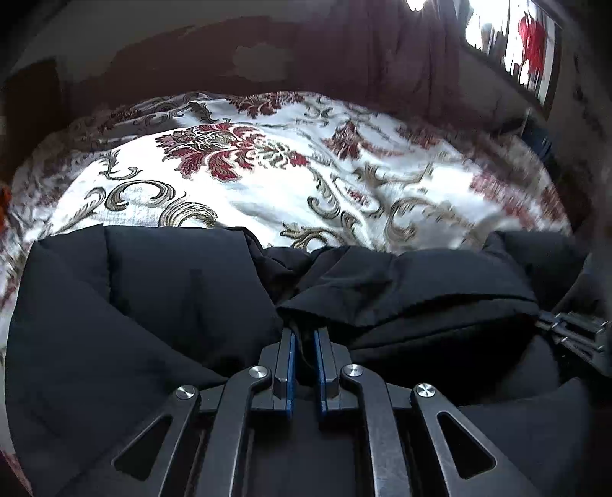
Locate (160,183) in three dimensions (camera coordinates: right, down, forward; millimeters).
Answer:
(-121, -69, 163)

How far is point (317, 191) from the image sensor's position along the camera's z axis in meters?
0.221

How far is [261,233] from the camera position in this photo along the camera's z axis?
168 millimetres

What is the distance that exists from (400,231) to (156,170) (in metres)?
0.250

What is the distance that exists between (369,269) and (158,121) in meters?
0.578

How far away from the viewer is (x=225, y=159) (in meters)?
0.206

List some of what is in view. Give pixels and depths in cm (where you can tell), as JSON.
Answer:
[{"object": "dark padded jacket", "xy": [153, 306]}, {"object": "white bedspread", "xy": [237, 184], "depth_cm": 18.8}]

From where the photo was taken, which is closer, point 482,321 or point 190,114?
point 482,321

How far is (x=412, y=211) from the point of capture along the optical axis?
9.18 inches

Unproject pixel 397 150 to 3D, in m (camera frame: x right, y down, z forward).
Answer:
(0.195, -0.238, 0.416)

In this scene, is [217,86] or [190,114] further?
[217,86]

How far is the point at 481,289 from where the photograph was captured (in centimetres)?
10.2

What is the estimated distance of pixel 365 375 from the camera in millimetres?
73

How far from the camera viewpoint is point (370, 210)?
25.7 centimetres

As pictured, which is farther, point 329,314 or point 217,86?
point 217,86

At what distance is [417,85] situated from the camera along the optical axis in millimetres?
600

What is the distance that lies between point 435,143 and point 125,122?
810 mm

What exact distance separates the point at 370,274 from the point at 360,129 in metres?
0.449
